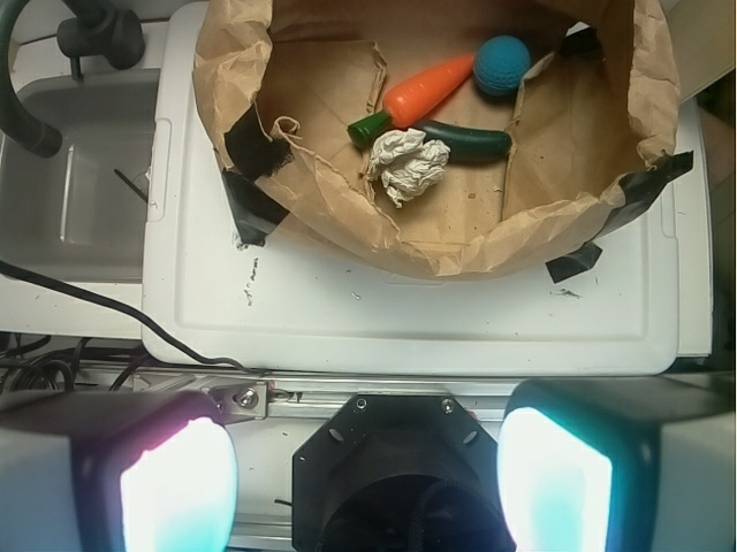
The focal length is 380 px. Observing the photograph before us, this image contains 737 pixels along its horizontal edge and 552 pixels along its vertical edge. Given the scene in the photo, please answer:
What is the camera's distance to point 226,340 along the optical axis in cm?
28.0

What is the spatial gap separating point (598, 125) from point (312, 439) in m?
0.306

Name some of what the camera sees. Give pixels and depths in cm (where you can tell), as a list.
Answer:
- white paper (405, 162): 23.8 cm
- bag wall (460, 247)

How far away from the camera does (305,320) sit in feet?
0.917

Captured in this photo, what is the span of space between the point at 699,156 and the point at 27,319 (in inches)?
22.29

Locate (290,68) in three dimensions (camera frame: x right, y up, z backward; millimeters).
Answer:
(-46, 165, -287)

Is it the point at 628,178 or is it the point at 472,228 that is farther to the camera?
the point at 472,228

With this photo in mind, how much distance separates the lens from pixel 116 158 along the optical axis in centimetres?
36.0

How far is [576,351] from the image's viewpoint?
273 millimetres

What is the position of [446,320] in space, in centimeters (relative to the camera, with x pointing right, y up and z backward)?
(7.0, -2.8, -27.7)

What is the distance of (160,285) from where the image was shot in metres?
0.285

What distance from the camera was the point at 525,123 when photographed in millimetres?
277

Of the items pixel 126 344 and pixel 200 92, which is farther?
pixel 126 344

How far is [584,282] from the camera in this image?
0.276 m

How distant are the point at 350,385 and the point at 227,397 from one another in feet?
0.292

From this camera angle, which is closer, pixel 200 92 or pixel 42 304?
pixel 200 92

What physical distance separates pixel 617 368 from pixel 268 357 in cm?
25.9

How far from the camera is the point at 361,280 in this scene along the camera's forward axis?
0.280 meters
